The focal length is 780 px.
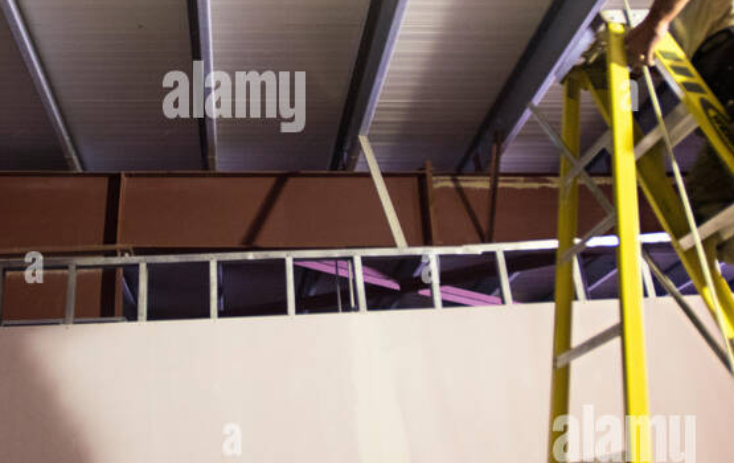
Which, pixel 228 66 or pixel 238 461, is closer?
pixel 238 461

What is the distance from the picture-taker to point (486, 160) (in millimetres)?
8669

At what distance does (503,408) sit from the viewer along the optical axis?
17.6ft

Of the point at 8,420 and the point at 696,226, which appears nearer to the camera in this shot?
the point at 696,226

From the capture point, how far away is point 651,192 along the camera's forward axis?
2.96 metres

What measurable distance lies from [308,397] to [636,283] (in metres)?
3.34

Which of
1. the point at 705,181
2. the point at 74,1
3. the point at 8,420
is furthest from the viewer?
the point at 74,1

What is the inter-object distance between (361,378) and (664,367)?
6.38 ft

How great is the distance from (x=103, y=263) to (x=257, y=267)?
338 cm

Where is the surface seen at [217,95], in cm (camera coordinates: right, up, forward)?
(-141, 127, 716)

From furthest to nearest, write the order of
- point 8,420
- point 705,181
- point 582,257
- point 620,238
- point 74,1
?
1. point 582,257
2. point 74,1
3. point 8,420
4. point 705,181
5. point 620,238

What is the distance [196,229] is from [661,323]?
11.4 feet

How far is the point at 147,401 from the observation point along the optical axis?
508cm

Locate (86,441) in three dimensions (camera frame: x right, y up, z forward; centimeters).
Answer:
(-181, -134, 493)

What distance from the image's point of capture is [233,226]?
21.3ft

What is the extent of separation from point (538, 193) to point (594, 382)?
2.13 metres

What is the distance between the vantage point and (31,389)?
498cm

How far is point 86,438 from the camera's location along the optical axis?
4.93 meters

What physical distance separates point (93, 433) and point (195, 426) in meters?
0.65

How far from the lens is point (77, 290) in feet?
19.4

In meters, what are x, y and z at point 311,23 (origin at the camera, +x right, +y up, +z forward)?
(-0.48, 1.77, 6.52)

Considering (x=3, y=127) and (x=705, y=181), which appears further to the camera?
(x=3, y=127)

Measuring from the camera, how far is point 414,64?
7.15 meters
